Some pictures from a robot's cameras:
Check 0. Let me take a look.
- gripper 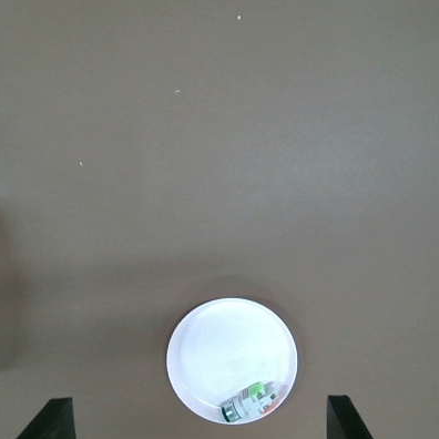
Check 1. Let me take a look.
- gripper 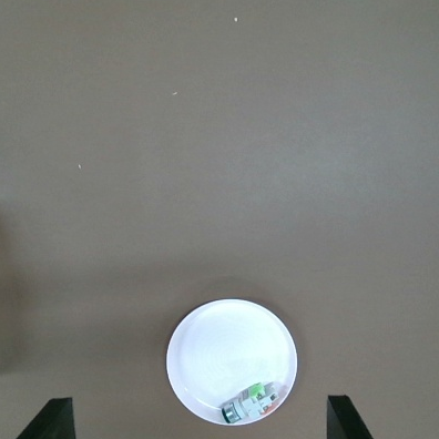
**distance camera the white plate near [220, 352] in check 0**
61 cm

